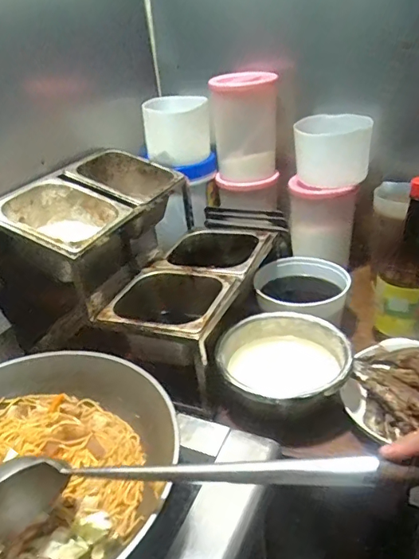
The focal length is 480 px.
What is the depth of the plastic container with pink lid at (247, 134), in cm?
105.0
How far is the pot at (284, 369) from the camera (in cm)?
71.0
